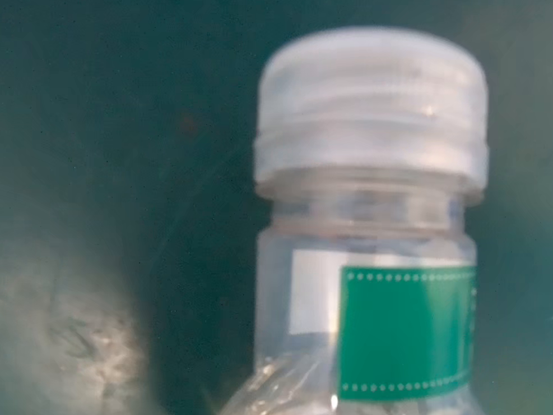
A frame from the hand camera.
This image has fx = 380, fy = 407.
### How far does the camera sit from point (x=141, y=168) (meters)? Tell me briefly.
The camera is 0.087 meters from point (x=141, y=168).

### how far point (x=30, y=132) from point (x=141, y=168)
In meters, please. Tell me briefly.
Estimated: 0.019 meters.

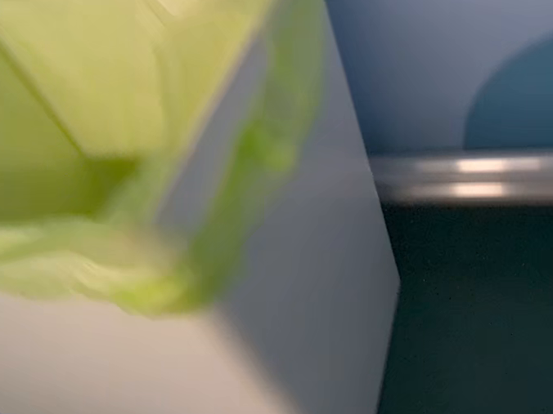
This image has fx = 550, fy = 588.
### How far does the camera sit from point (x=124, y=251) (meters)? Tell me briefly.
The camera is 0.207 meters from point (x=124, y=251).

### how far point (x=541, y=139) from point (x=377, y=392)
In meters, please. Tell me briefly.
Estimated: 0.253 meters.

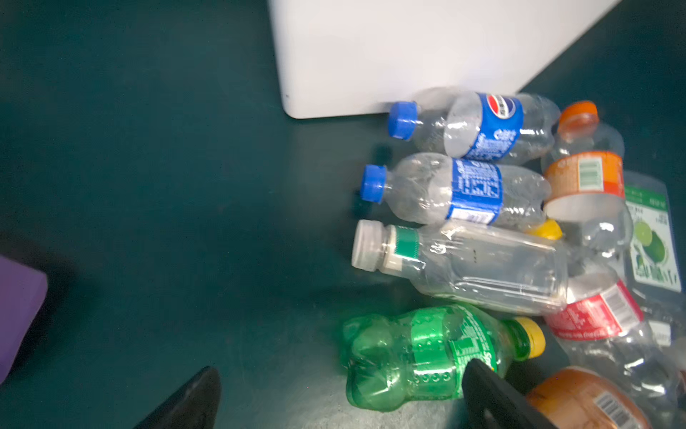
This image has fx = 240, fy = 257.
### How far does the camera sit from point (x=416, y=261) (meters)? Tell me briefly.
The camera is 0.191 meters from point (x=416, y=261).

### how far point (x=416, y=261) from point (x=299, y=187)
In meters, please. Tell me briefly.
Estimated: 0.123 meters.

